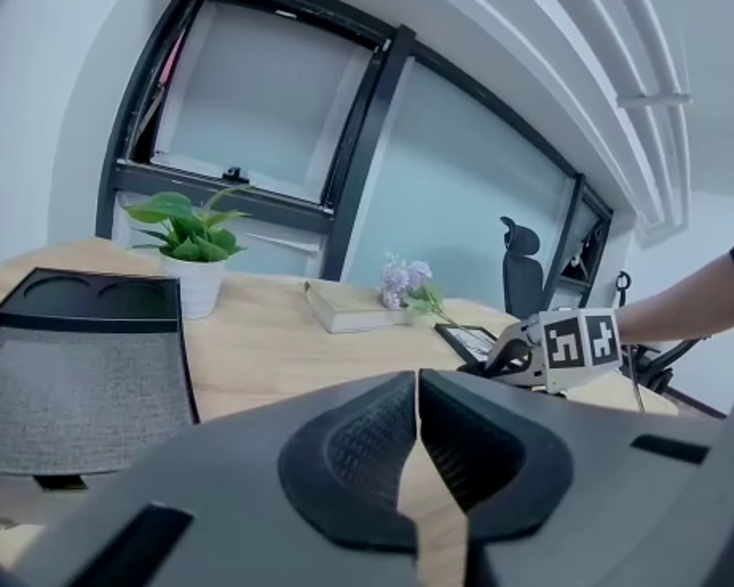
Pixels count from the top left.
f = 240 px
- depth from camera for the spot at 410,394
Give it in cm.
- Around 10.4 centimeters.
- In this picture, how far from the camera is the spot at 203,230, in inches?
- Around 12.7 inches.
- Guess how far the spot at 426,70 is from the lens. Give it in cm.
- Around 82.0 centimeters.
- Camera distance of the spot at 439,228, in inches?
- Around 46.5 inches.
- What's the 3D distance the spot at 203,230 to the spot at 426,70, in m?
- Around 1.187 meters.
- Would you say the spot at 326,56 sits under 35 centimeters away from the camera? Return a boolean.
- False
